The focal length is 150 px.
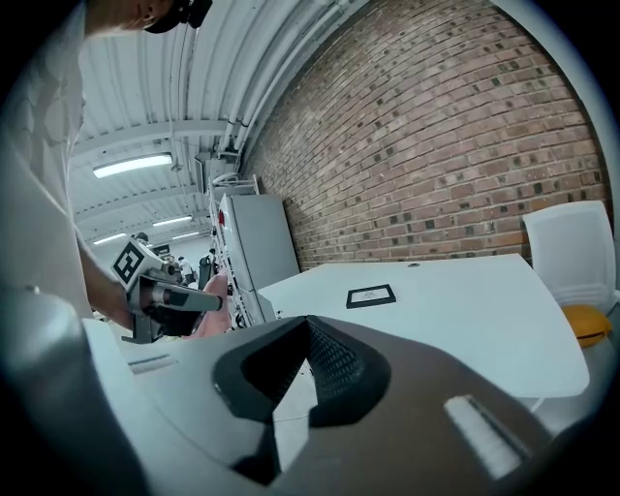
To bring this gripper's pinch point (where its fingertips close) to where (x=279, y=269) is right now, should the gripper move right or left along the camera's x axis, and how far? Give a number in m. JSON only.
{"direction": "left", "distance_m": 0.265}

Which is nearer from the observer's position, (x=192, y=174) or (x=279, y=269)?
(x=279, y=269)

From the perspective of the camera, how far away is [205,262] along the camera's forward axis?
7.550 feet

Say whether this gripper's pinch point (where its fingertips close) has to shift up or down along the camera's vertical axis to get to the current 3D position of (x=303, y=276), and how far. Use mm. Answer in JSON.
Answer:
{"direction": "down", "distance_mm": 149}

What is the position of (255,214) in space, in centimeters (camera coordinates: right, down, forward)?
(-48.3, -29.3, 126.5)

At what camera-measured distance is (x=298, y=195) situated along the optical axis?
1320 mm

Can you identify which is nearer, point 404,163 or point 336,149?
point 404,163

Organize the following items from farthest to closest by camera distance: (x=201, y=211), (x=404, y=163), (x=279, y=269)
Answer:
1. (x=201, y=211)
2. (x=279, y=269)
3. (x=404, y=163)

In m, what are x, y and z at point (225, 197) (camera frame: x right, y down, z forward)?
(-0.710, -0.425, 1.115)

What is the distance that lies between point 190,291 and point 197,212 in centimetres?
521.3

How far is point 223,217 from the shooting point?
126.2cm

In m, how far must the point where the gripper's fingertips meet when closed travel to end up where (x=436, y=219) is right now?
0.768

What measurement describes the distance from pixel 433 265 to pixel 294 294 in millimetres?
647

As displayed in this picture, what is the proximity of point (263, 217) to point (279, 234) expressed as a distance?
22.2 cm

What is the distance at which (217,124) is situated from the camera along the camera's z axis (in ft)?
4.982

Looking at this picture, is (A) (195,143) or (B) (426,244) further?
(A) (195,143)

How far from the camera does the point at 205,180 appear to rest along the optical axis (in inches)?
97.97

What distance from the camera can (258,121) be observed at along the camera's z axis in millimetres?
1622

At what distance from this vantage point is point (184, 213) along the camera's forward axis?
12.765ft

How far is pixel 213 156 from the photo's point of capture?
2.024m

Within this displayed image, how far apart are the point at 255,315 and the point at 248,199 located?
1.071m

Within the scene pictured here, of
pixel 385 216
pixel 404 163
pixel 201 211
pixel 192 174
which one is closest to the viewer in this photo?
pixel 404 163

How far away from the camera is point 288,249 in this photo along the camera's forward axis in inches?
56.27

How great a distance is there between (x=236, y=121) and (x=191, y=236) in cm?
422.4

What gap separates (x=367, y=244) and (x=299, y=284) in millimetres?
485

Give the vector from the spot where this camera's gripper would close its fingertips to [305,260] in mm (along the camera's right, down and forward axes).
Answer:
(-22, 82, 1362)

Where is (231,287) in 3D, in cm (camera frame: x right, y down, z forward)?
(-94.7, 49.5, 163.3)
